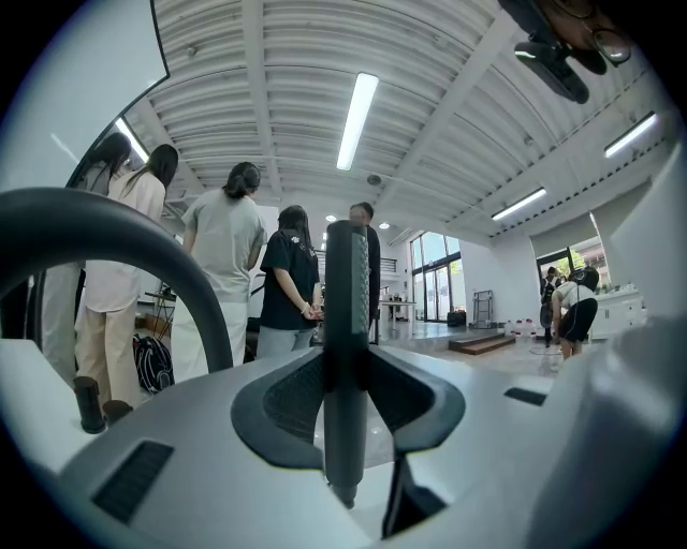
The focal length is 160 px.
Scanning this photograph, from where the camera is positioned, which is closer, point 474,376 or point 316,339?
point 474,376

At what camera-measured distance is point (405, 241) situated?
4.957 meters

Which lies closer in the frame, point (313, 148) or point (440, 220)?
point (313, 148)

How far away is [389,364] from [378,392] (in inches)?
1.02

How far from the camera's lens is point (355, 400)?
90 millimetres

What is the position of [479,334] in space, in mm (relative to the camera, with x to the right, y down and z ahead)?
(2951, 1354, 2779)

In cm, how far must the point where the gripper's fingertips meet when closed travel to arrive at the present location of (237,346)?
78.5

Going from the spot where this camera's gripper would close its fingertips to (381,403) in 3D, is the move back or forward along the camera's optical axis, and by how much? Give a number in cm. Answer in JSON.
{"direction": "back", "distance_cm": 3.0}

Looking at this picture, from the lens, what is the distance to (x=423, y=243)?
4.954 metres

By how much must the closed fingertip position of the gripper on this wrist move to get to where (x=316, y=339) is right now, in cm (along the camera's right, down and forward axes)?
(-39.4, 90.5, 206.4)

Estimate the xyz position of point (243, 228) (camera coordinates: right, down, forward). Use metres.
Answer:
(-0.455, -0.196, 0.654)

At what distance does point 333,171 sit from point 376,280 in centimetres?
198.5

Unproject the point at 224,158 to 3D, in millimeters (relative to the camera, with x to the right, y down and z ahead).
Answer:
(-1647, -1588, 1668)

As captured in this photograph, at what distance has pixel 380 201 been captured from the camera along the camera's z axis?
2711mm

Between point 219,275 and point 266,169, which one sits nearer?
point 219,275

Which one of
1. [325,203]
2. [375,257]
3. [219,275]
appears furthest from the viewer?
[325,203]

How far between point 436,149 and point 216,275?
2583mm

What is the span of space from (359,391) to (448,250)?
18.010 feet

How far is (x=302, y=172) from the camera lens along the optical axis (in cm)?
225.7

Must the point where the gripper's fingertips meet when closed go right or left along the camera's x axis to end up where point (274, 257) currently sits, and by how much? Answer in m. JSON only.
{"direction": "left", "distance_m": 0.353}

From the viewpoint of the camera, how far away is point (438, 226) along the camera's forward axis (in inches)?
125.91

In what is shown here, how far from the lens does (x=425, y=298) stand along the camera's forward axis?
4.810 meters

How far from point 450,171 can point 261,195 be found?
3.101 metres

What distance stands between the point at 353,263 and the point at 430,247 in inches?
216.70

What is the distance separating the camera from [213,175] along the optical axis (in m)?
2.107

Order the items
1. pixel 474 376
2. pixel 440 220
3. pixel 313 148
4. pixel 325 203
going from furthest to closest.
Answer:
pixel 440 220
pixel 325 203
pixel 313 148
pixel 474 376

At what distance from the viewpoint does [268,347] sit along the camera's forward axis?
74.7cm
